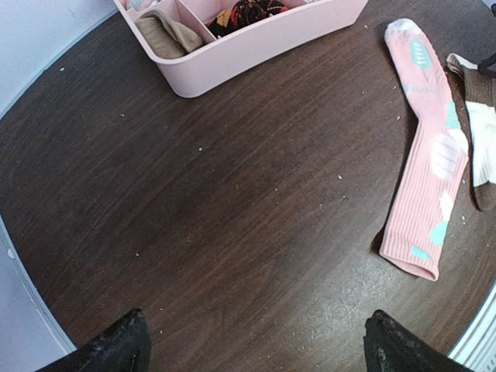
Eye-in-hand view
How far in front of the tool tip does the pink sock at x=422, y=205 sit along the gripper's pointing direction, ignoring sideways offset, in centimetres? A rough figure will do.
17cm
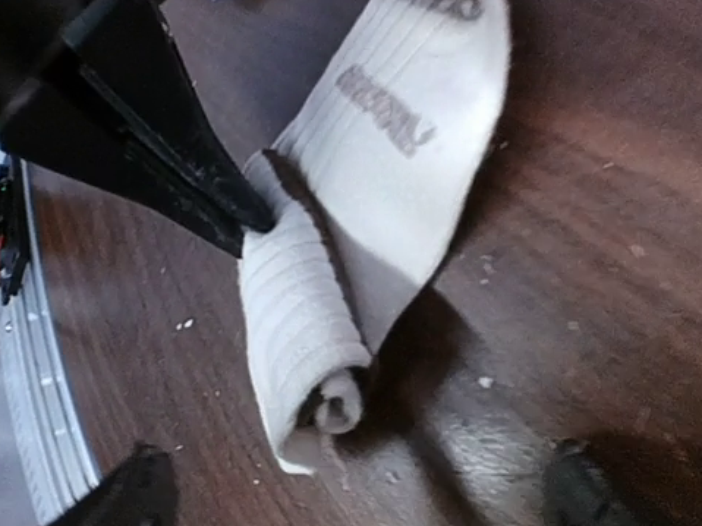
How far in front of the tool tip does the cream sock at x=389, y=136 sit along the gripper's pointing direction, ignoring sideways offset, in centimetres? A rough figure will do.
7cm
